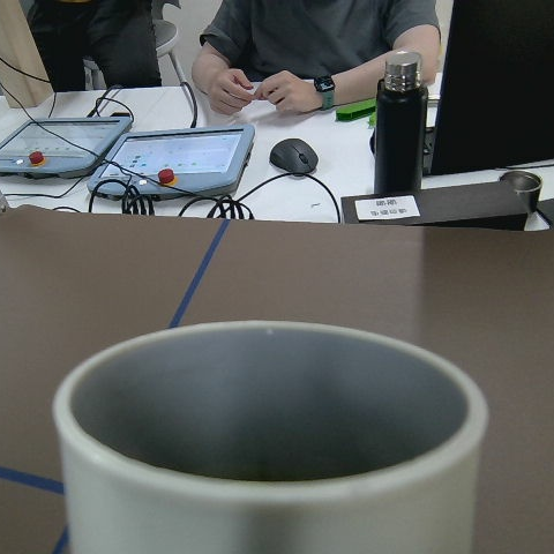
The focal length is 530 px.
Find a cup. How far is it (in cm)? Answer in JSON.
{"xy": [236, 438], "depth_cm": 15.3}
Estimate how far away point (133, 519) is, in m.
0.08
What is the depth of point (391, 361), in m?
0.14
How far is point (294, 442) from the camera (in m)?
0.15
